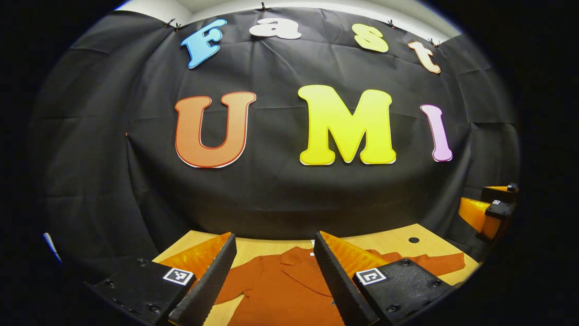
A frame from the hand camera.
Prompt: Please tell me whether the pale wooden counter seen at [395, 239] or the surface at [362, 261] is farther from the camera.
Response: the pale wooden counter seen at [395, 239]

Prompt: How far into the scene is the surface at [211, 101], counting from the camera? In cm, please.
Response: about 50.0cm

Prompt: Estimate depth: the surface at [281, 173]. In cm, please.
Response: about 50.6cm

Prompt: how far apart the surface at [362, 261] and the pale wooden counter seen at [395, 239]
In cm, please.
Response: about 64.6cm

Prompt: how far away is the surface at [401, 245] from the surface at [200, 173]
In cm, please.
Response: about 80.7cm

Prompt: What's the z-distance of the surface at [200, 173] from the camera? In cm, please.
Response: about 50.2cm

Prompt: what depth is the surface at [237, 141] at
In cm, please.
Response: about 50.2cm

